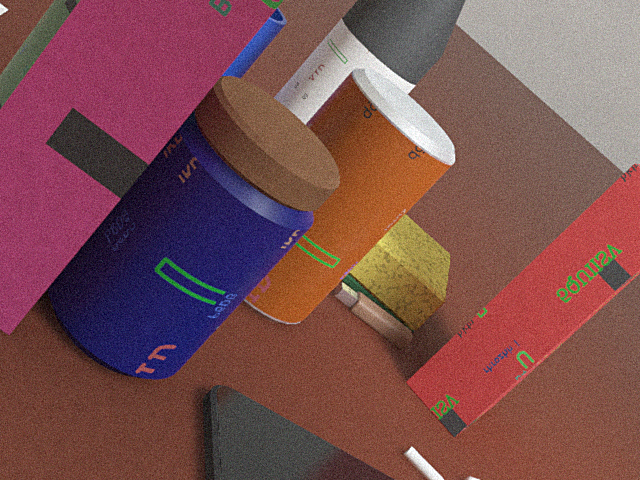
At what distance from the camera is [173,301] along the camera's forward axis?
1.103ft

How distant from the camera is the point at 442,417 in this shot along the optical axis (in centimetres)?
53.1

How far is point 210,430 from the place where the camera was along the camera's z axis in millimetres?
361

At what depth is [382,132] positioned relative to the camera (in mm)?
432

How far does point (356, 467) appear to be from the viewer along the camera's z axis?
0.412 m

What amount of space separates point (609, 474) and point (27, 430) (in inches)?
19.11

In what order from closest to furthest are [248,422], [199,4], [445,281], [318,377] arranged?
[199,4]
[248,422]
[318,377]
[445,281]

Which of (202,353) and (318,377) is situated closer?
(202,353)

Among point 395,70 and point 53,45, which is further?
point 395,70

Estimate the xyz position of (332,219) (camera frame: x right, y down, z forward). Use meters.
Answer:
(0.006, -0.010, 0.448)

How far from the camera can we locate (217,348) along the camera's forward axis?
0.422 m

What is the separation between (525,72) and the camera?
2.861 metres

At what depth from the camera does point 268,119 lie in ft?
1.110

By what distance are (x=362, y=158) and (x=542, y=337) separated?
150 millimetres

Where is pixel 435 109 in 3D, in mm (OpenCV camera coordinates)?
(162, -184, 1345)

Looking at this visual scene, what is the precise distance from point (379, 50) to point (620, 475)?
36.0 centimetres

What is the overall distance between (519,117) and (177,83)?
72.61 inches

